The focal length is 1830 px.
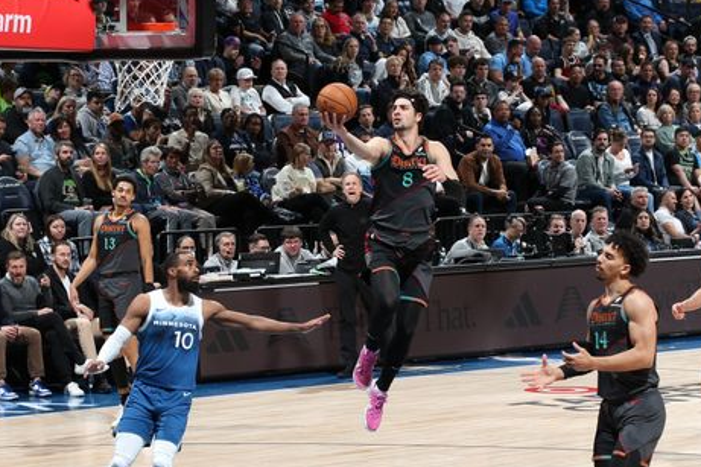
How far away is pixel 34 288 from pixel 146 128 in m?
3.09

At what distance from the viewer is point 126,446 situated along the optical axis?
10263 mm

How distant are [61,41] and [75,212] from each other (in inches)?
197

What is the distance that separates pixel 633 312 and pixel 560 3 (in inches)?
740

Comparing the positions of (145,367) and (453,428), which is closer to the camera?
(145,367)

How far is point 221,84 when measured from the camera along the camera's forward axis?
21.5 metres

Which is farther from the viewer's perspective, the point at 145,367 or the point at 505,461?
the point at 505,461

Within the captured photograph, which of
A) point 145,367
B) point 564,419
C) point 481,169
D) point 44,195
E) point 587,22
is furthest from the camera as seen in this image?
point 587,22

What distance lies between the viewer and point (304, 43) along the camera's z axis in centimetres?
2326

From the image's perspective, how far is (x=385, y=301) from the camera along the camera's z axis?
13.2 m

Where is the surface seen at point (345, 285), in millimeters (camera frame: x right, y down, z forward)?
(-48, 541, 19168)

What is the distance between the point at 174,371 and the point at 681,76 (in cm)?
1829

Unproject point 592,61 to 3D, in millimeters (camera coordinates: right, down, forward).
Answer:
(3482, -2474, 26400)

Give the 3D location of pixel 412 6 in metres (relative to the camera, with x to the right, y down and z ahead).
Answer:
(0.87, -3.16, 25.64)

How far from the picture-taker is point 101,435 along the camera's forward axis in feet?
49.6

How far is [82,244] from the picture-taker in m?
18.7

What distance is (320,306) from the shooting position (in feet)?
64.1

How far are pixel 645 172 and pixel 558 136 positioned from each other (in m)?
1.25

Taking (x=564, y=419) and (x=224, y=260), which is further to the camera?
(x=224, y=260)

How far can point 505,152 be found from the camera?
2341 cm

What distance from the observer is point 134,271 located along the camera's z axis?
15.7 m

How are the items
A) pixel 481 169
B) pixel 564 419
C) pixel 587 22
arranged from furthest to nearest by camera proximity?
1. pixel 587 22
2. pixel 481 169
3. pixel 564 419

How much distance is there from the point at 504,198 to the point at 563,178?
39.0 inches
